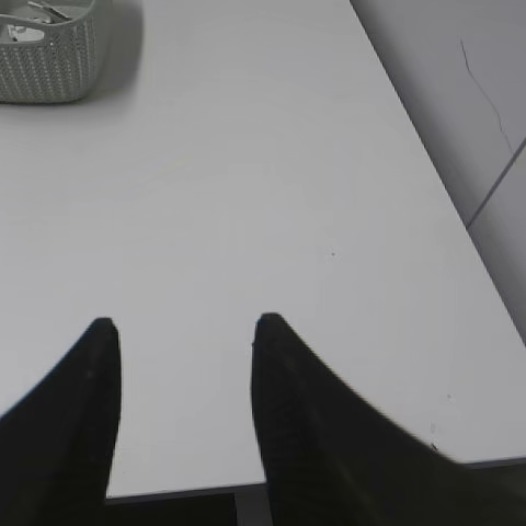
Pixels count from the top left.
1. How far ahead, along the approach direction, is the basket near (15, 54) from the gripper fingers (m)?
About 0.395 m
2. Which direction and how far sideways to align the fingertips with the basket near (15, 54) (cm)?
Left 14.2 cm
